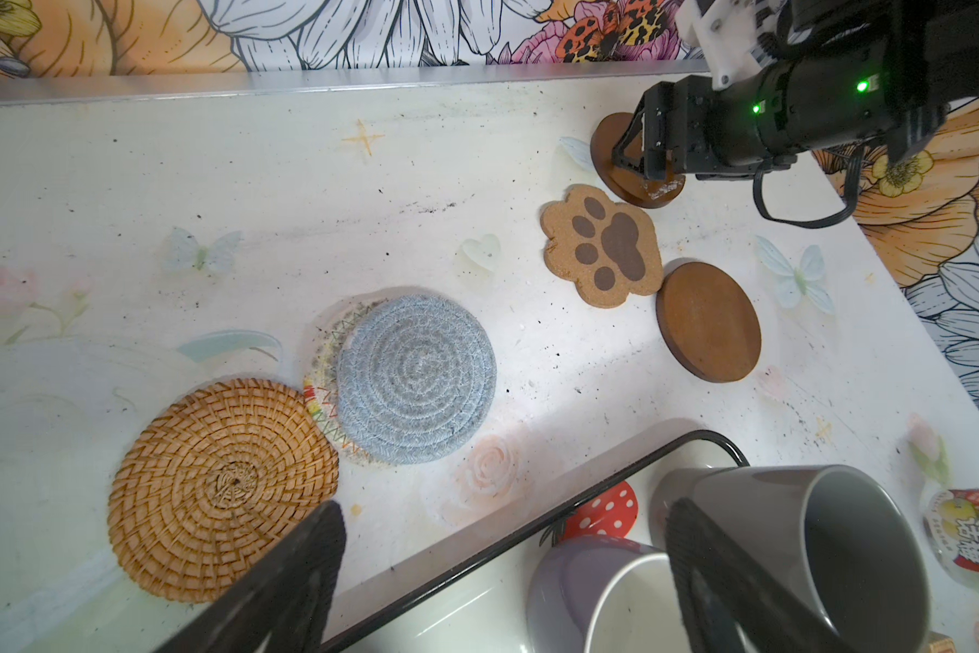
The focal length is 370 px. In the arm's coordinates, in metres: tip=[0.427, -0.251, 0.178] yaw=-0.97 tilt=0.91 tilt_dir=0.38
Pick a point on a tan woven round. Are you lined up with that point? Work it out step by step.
Tan woven round: pixel (225, 485)
Going straight down, the gripper lands at: (437, 502)
Gap right in the image: about -0.120 m
Gap up in the image: about 0.011 m
Image right, in the arm's axes = (cos(yaw), sin(yaw)) = (cos(-0.97), sin(-0.97)) = (0.565, -0.825)
Image up, in the arm's axes = (-sin(yaw), cos(yaw)) = (0.825, 0.565)
Move = gap right * image right + gap up * image up = -0.120 * (0.565, -0.825) + 0.011 * (0.825, 0.565) = (-0.059, 0.105) m
Goal = tip + move = (0.427, -0.251) + (-0.059, 0.105) = (0.368, -0.146) m
Distance to move = sqrt((-0.059)^2 + 0.105^2) = 0.120 m
Lined up (within 0.02 m)? 0.120 >= 0.02, so no
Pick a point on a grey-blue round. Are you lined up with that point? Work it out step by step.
Grey-blue round: pixel (417, 378)
Going straight down, the gripper lands at: (437, 502)
Gap right in the image: about -0.020 m
Gap up in the image: about 0.072 m
Image right, in the arm's axes = (cos(yaw), sin(yaw)) = (cos(-0.97), sin(-0.97)) = (0.565, -0.825)
Image up, in the arm's axes = (-sin(yaw), cos(yaw)) = (0.825, 0.565)
Move = gap right * image right + gap up * image up = -0.020 * (0.565, -0.825) + 0.072 * (0.825, 0.565) = (0.048, 0.057) m
Goal = tip + move = (0.427, -0.251) + (0.048, 0.057) = (0.475, -0.194) m
Distance to move = sqrt(0.048^2 + 0.057^2) = 0.075 m
Lined up (within 0.02 m)? 0.075 >= 0.02, so no
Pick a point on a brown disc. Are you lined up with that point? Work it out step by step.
Brown disc: pixel (708, 322)
Going straight down, the gripper lands at: (437, 502)
Gap right in the image: about 0.239 m
Gap up in the image: about 0.138 m
Image right, in the arm's axes = (cos(yaw), sin(yaw)) = (cos(-0.97), sin(-0.97)) = (0.565, -0.825)
Image up, in the arm's axes = (-sin(yaw), cos(yaw)) = (0.825, 0.565)
Move = gap right * image right + gap up * image up = 0.239 * (0.565, -0.825) + 0.138 * (0.825, 0.565) = (0.249, -0.119) m
Goal = tip + move = (0.427, -0.251) + (0.249, -0.119) = (0.676, -0.370) m
Distance to move = sqrt(0.249^2 + (-0.119)^2) = 0.276 m
Lined up (within 0.02 m)? 0.276 >= 0.02, so no
